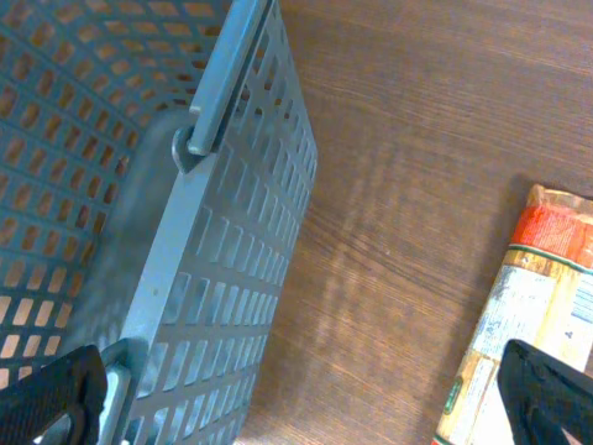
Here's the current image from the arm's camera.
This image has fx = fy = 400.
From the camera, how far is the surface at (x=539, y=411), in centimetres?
Estimated at 8 cm.
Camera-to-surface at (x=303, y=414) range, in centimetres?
The depth is 40 cm.
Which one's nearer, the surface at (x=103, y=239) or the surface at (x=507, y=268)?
The surface at (x=507, y=268) sits closer.
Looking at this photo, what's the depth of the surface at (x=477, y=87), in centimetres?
Maybe 43 cm.
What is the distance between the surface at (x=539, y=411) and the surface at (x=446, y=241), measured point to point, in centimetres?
About 34 cm.
